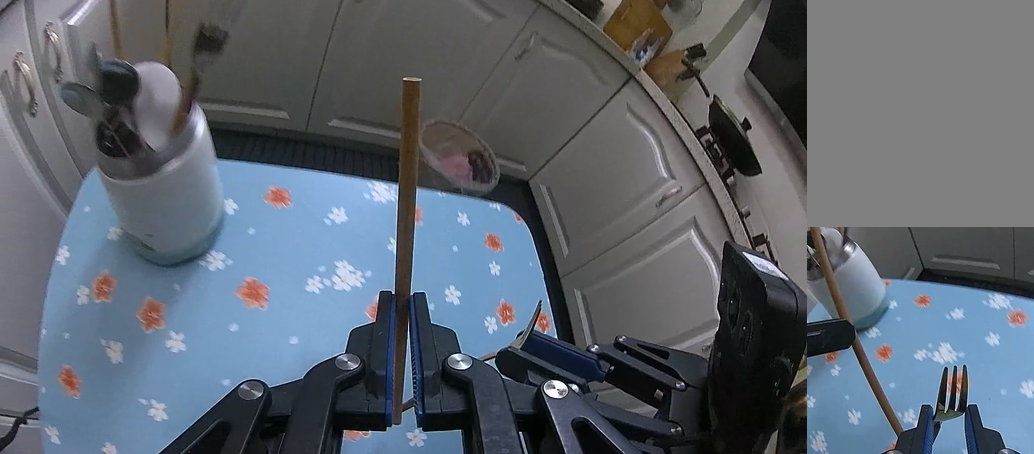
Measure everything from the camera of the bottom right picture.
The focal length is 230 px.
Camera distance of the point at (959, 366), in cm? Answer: Around 27.4 centimeters.
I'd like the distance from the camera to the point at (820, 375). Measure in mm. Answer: Around 337 millimeters.
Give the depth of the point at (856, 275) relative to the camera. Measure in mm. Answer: Around 298 millimeters.
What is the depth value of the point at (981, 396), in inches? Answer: Around 9.6 inches.
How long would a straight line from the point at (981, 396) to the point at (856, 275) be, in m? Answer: Around 0.228 meters.
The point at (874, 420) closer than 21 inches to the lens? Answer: Yes.
